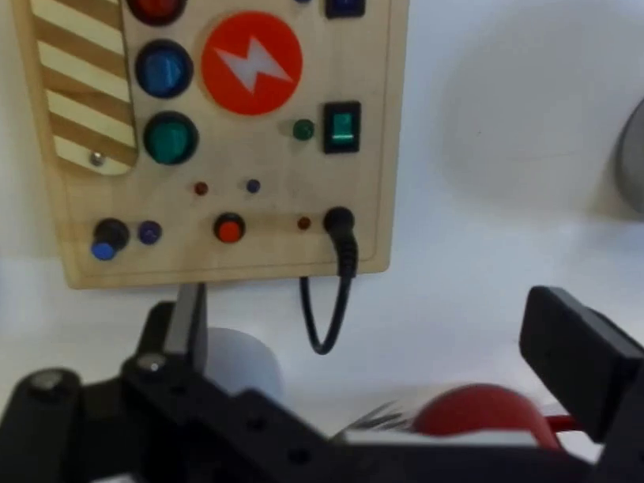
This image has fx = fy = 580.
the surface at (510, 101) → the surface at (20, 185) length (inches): 9
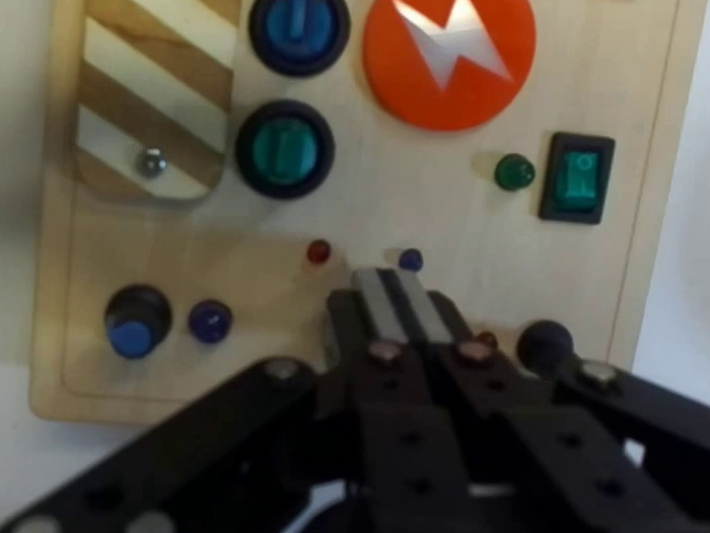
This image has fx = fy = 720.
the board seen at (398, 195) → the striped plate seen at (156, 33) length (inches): 3
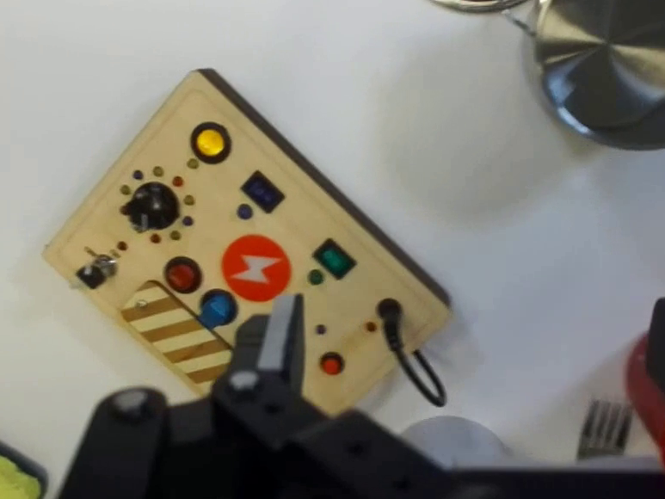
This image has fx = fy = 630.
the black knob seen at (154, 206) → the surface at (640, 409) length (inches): 12
